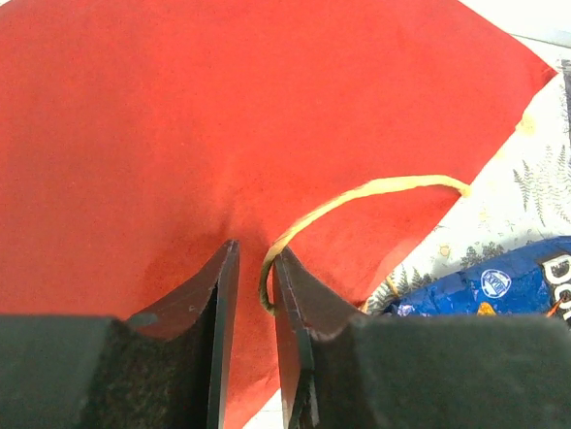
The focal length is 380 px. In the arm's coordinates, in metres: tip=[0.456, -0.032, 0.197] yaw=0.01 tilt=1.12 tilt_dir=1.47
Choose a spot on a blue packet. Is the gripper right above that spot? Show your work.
Blue packet: pixel (526, 280)
Spot straight below the gripper: (202, 264)
Offset right in the picture ≈ 0.304 m
Offset up in the picture ≈ -0.015 m
Picture right, in the arm's axes = (cos(yaw), sin(yaw)) = (cos(0.01), sin(0.01)) = (1.000, 0.010)
Picture up, in the arm's axes = (-sin(yaw), cos(yaw)) = (-0.010, 1.000)
Move = offset right × picture right + offset up × picture up = 0.304 × (1.000, 0.010) + (-0.015) × (-0.010, 1.000) = (0.304, -0.012) m
New position = tip + move = (0.456, -0.032) + (0.304, -0.012) = (0.760, -0.044) m
Distance to move = √(0.304² + (-0.012)²) = 0.304 m
Lined up (within 0.02 m)? 0.304 ≥ 0.02, so no
